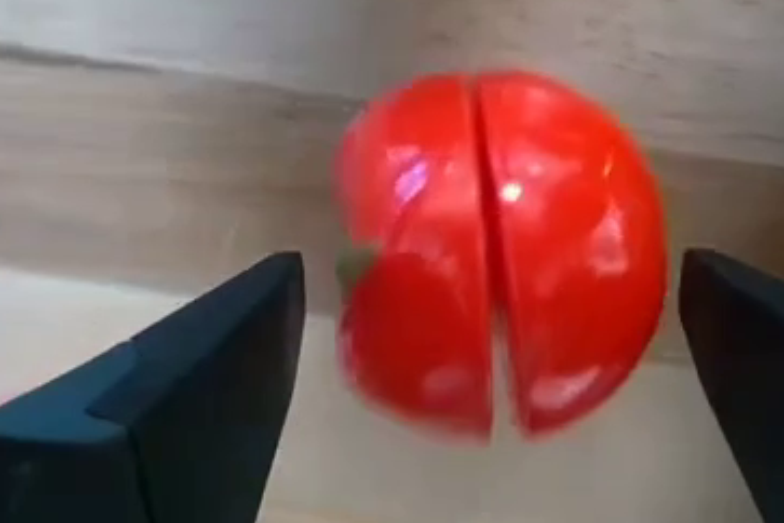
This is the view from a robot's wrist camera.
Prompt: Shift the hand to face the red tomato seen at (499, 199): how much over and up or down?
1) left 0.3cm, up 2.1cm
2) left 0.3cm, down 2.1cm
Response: 1) left 0.3cm, up 2.1cm

